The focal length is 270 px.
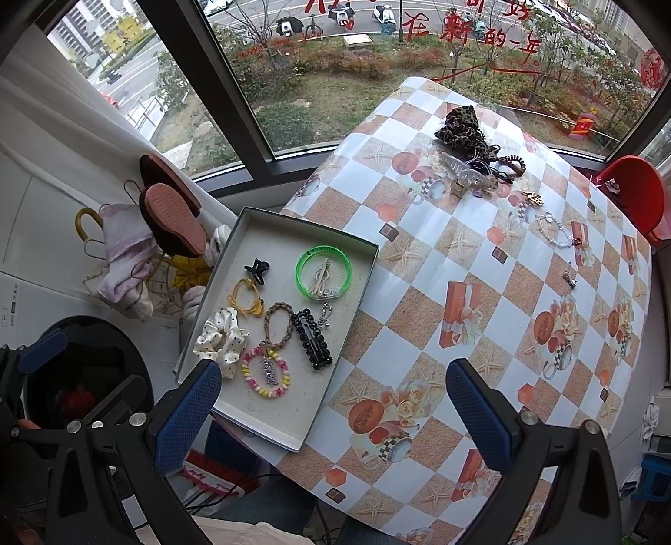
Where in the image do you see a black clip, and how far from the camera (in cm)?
(312, 339), 34.2 cm

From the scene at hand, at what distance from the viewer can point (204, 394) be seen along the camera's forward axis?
0.303 feet

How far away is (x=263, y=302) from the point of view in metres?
0.368

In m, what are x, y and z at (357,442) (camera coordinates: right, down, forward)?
(0.031, 0.230, 0.309)

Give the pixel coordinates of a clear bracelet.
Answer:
(555,232)

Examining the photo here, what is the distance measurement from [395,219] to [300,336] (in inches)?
8.61

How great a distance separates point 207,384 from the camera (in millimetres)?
96

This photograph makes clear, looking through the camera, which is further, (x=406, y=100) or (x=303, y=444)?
(x=406, y=100)

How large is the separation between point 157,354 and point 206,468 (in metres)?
0.490

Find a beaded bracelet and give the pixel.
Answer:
(266, 376)

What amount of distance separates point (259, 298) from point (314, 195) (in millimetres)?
182

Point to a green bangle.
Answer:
(323, 272)

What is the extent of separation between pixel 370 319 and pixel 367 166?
25.0 cm

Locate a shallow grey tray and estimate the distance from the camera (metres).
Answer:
[292,443], 0.306 metres

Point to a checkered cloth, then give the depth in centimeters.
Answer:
[470, 293], 34.8 centimeters

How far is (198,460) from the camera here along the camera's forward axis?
757 mm

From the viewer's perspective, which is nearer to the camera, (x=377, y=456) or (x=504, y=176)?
(x=377, y=456)

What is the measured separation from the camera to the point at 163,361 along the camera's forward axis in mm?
805

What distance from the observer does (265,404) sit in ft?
1.094

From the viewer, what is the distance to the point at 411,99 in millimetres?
461

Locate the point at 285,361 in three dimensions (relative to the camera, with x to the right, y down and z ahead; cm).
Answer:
(-6.8, 12.1, 34.6)

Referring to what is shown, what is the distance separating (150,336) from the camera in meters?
0.758

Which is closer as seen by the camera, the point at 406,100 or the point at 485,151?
the point at 485,151
